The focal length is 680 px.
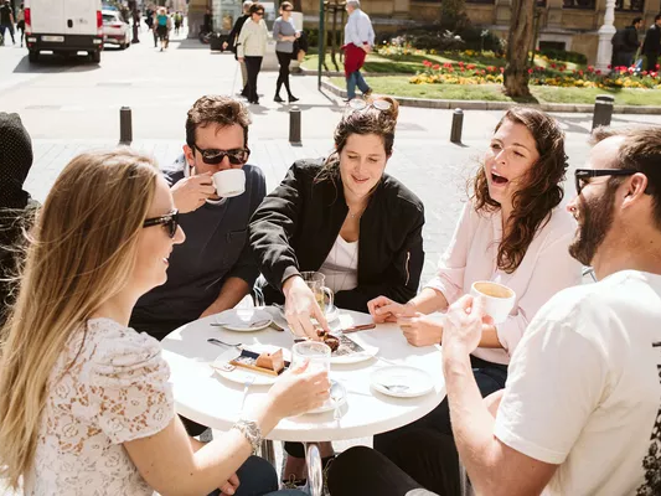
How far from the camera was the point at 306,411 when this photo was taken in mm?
2037

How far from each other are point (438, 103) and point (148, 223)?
13.5 m

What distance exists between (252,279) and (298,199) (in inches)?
18.6

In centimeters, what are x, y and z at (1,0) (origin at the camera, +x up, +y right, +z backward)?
(1220, -1621, -3339)

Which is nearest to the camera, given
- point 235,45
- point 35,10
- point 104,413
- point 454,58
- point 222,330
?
point 104,413

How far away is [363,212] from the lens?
3330mm

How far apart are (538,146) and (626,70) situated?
65.9 ft

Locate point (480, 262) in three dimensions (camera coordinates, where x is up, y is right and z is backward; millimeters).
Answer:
(-66, 697, -3139)

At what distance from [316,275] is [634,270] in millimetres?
1341

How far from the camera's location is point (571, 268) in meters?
2.82

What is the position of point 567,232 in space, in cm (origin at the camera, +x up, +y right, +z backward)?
(7, 100, -284)

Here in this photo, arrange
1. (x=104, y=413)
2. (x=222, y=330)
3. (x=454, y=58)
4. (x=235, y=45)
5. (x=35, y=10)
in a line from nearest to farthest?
(x=104, y=413)
(x=222, y=330)
(x=235, y=45)
(x=35, y=10)
(x=454, y=58)

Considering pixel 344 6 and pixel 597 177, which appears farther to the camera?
pixel 344 6

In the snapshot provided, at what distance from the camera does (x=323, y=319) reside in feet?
8.55

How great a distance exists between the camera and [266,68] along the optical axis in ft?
68.1

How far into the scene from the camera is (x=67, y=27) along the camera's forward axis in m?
19.9

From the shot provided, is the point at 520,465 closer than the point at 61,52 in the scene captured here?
Yes

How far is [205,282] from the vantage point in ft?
11.1

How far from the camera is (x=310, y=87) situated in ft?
57.4

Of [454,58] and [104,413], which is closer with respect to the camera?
[104,413]

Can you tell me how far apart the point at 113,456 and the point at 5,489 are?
17.1 inches

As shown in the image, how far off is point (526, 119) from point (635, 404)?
5.34 ft

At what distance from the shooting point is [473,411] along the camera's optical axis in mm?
1803
